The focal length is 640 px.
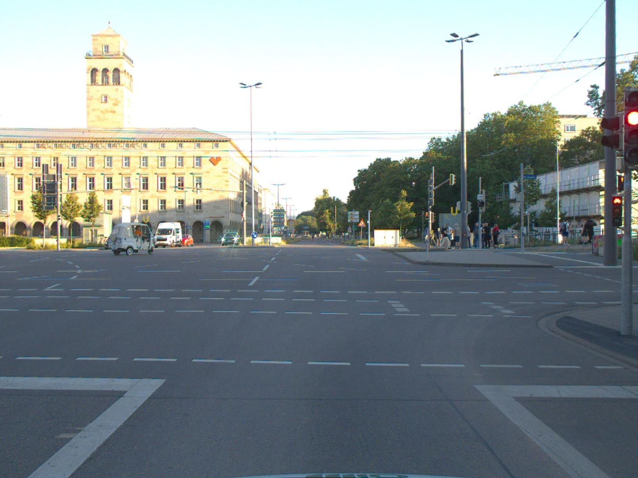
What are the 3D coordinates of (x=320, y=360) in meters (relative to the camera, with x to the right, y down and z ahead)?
(0.02, 1.43, 7.93)

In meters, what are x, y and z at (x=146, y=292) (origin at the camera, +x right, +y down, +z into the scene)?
(-4.21, 1.25, 15.80)

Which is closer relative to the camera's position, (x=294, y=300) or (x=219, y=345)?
(x=219, y=345)

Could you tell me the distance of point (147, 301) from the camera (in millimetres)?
13912

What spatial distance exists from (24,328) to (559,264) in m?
19.7

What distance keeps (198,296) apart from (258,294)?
1421mm

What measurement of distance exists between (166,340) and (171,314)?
2.88 meters

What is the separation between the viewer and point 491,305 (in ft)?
44.9

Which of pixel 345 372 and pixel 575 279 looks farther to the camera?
pixel 575 279

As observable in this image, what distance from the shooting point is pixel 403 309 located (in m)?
12.9

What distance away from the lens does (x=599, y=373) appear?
737 centimetres

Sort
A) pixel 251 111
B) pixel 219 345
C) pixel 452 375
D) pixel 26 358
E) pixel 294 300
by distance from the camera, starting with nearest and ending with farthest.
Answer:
pixel 452 375
pixel 26 358
pixel 219 345
pixel 294 300
pixel 251 111

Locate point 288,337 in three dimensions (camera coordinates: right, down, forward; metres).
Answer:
(-0.45, 1.38, 9.49)

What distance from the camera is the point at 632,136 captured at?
9715mm

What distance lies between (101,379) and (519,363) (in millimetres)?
4832

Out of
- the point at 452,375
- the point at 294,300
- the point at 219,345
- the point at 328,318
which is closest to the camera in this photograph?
the point at 452,375

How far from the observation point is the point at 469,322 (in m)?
11.4

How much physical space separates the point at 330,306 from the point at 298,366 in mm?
5673

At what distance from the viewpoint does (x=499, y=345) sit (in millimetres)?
9095

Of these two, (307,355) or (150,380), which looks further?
(307,355)

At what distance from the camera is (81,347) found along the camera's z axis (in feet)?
28.0

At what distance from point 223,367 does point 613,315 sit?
8.28 metres

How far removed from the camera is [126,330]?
32.7ft
